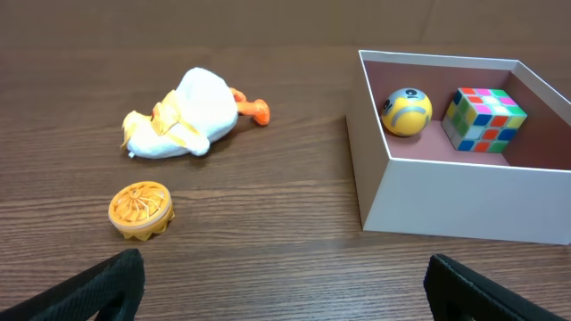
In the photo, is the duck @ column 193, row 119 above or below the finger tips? The duck @ column 193, row 119 appears above the finger tips in the photo.
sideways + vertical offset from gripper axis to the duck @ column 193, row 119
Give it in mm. Shift 98mm left and 21mm down.
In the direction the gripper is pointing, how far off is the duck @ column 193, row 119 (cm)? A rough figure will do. The duck @ column 193, row 119 is 22cm ahead.
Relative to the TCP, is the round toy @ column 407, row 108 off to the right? Yep
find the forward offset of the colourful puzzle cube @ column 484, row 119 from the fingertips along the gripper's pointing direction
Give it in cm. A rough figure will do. 24cm more.
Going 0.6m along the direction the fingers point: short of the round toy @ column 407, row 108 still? Nope
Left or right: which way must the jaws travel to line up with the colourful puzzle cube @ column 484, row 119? Confirmed: right.
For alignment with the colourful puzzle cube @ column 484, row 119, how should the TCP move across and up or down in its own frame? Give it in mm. Go 223mm right and 27mm down.
